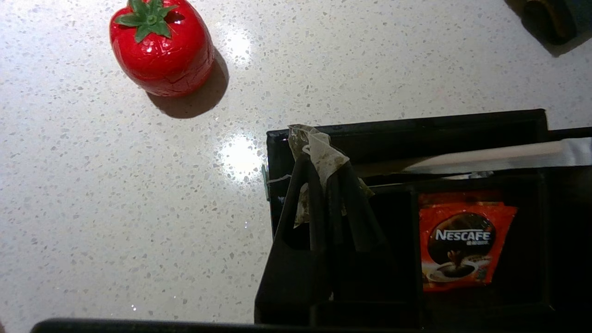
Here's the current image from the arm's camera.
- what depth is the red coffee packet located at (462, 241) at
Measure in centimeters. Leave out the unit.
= 19.8
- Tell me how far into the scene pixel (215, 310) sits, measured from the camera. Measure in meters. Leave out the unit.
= 0.236
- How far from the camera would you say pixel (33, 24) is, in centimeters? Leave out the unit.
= 28.5
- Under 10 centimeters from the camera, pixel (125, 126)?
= no
